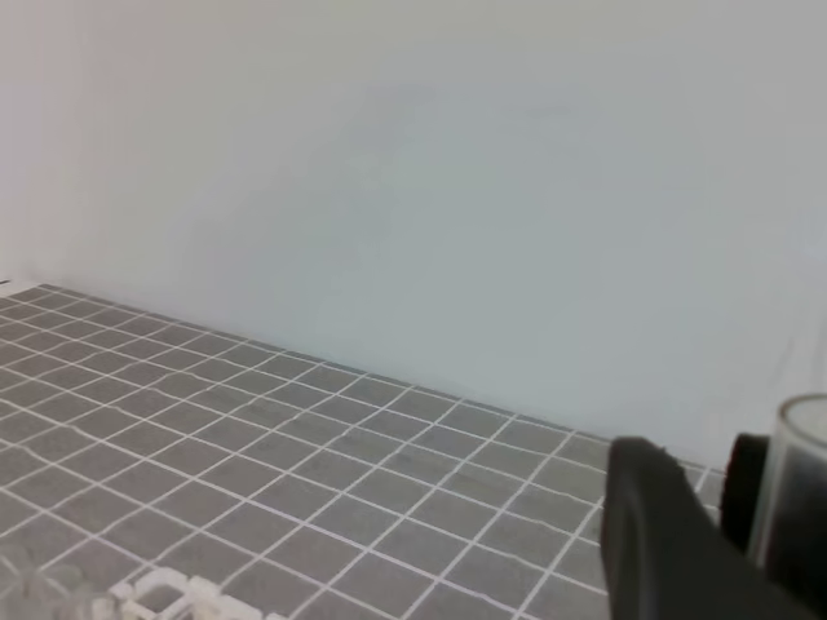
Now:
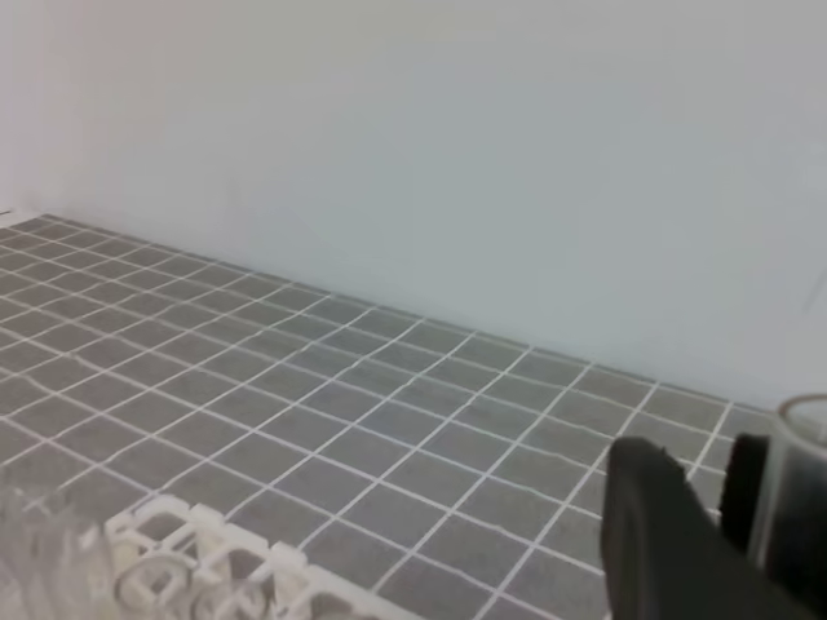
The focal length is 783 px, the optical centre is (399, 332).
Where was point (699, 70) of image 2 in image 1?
[666, 157]
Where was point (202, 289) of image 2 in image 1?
[196, 358]
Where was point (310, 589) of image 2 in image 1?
out of view
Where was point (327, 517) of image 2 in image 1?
[318, 587]
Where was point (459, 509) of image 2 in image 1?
[446, 577]
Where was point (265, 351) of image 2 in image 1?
[258, 420]
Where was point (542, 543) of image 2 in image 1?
[526, 611]
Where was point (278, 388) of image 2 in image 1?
[270, 456]
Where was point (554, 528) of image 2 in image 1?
[538, 596]
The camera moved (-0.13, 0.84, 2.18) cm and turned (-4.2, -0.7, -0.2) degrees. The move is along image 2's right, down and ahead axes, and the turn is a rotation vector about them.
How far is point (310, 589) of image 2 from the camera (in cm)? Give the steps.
In image 1: out of view, so can't triangulate
Depth ≈ 27.6 cm
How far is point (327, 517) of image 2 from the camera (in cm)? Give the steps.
In image 1: (318, 587)
Lens distortion: small
With the camera's turn undone = (318, 587) rotated by (4.2, 0.7, 0.2) degrees = (328, 524)
Disparity in y = 524 - 517 = 7 px, too small to triangulate
Depth ≈ 40.7 cm
